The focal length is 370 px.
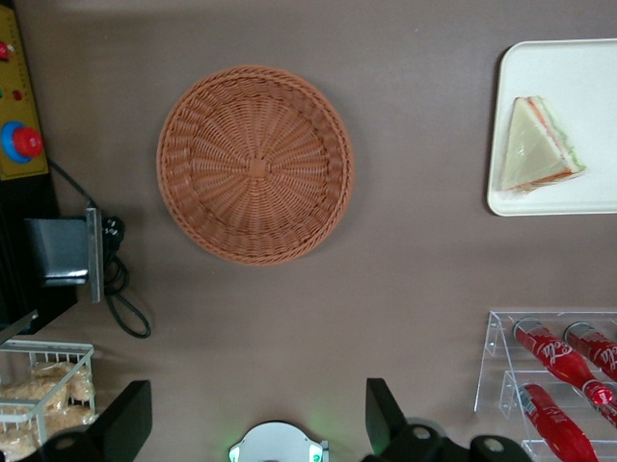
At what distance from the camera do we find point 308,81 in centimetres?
57.1

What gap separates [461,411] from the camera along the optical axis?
0.71 meters

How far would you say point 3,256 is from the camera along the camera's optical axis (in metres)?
0.50

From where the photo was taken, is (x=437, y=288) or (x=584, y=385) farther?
(x=437, y=288)

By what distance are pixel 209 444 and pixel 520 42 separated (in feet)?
2.91

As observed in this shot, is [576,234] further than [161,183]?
Yes

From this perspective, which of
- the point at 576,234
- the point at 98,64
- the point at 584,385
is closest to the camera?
the point at 584,385

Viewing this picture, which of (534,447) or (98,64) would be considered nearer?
(98,64)

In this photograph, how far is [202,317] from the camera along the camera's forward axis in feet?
2.19

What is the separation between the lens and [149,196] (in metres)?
0.61

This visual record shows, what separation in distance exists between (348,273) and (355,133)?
23.5 cm

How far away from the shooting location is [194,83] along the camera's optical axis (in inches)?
22.51

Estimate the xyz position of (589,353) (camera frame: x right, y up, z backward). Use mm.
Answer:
(455, -193, -608)

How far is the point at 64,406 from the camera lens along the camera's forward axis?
0.65 meters

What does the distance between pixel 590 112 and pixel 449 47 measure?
245 mm

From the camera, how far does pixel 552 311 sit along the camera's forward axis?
662mm

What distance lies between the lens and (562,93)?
57.2cm

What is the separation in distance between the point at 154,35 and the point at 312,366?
607mm

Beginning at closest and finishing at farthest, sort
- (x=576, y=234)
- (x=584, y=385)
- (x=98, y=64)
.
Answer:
1. (x=584, y=385)
2. (x=98, y=64)
3. (x=576, y=234)

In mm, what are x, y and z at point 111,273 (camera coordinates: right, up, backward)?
(-344, -65, -641)

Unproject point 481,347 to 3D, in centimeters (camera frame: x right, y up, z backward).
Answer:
(31.1, -20.5, -68.0)

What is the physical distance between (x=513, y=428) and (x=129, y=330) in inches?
29.53

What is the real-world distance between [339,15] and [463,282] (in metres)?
0.47
